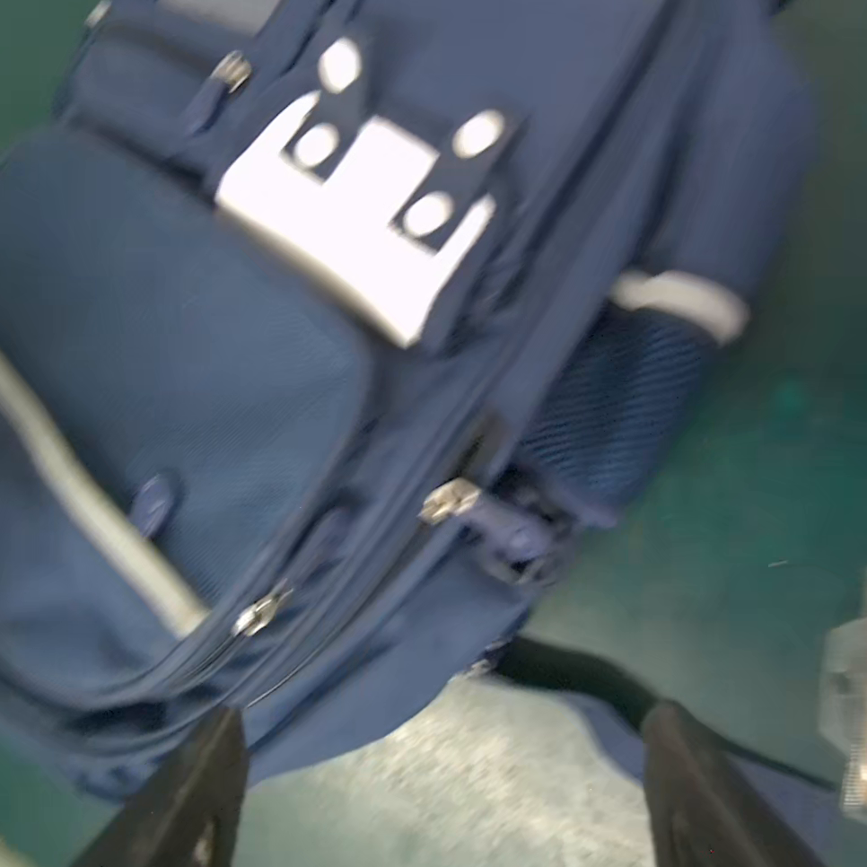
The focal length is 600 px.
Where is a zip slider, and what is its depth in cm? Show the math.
Pixel: (230, 74)
Opposite edges: (185, 129), (244, 57)
Span in the image = √((244 − 185)² + (129 − 57)²) = 93 px
Actual span ≈ 3.7 cm
Depth = focal length × actual span ÷ span in the image = 600 × 3.7 ÷ 93 = 23.9 cm
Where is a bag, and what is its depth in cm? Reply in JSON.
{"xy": [326, 317], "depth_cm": 20.0}
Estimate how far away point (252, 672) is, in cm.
19.1
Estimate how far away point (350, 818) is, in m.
0.29
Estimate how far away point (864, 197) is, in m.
0.25
